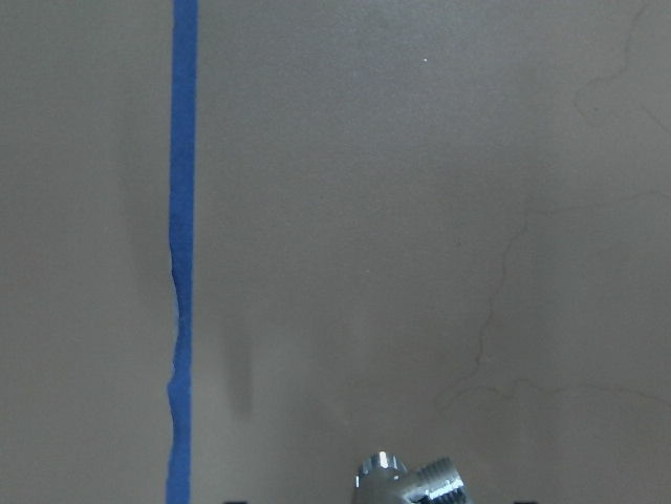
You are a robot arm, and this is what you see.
depth reading for the spot at pixel (453, 92):
0.189 metres.
real distance the spot at pixel (164, 275) to the spot at pixel (273, 185):
0.057 metres.
range to the spot at pixel (8, 63):
0.195 metres.
the spot at pixel (453, 92) ↔ the spot at pixel (8, 63) distance:
0.179 metres.
